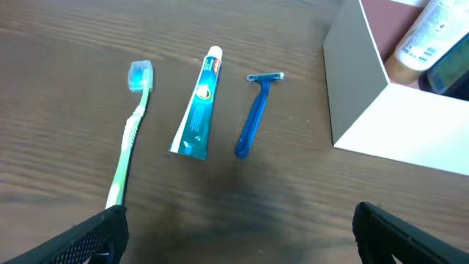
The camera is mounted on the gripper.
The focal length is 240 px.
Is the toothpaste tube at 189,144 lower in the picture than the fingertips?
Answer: no
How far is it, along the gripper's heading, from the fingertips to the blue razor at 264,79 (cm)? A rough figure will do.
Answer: 22
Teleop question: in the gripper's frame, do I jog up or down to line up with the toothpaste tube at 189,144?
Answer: down
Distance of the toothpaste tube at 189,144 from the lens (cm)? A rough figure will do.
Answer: 22
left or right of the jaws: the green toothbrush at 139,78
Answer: left
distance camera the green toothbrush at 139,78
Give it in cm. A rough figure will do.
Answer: 25
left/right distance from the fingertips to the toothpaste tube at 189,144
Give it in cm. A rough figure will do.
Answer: 4 left
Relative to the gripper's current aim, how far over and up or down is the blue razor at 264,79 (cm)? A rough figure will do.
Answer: 4 right, 0 up
